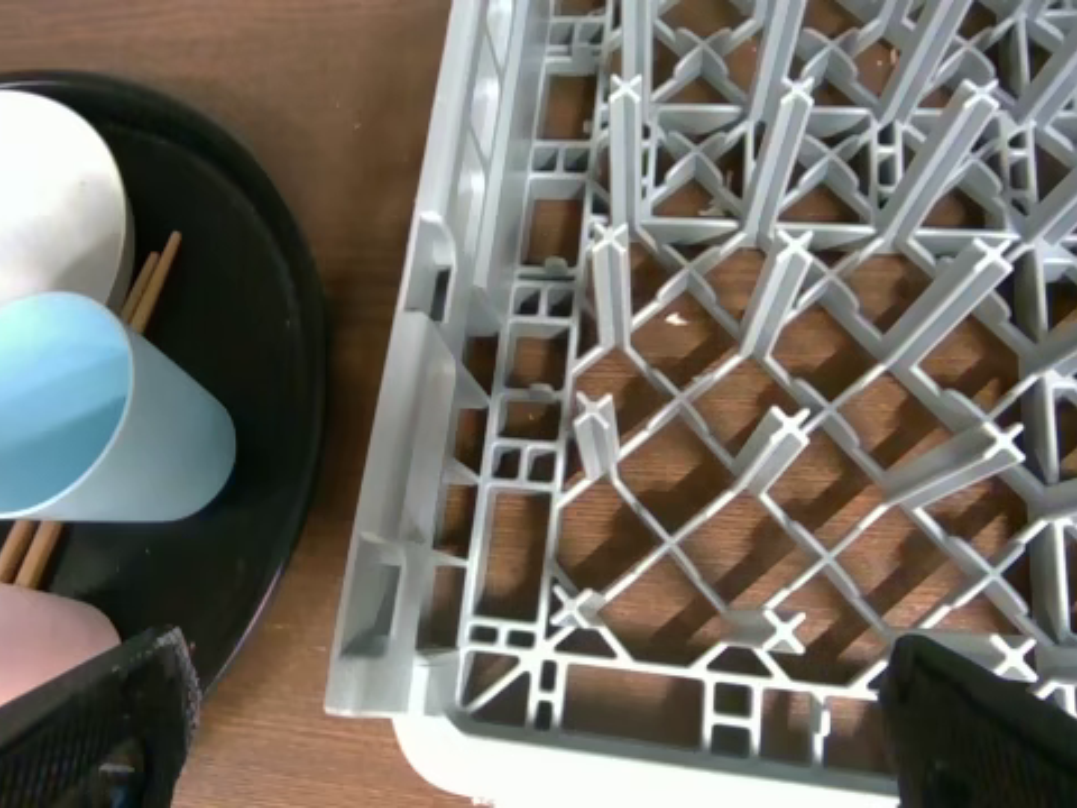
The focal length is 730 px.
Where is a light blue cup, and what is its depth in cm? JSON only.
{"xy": [75, 434], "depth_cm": 28.4}
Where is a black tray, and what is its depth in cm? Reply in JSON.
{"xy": [185, 573], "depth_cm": 29.9}
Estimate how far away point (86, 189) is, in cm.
36.2
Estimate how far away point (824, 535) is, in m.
0.27
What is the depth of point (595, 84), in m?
0.34
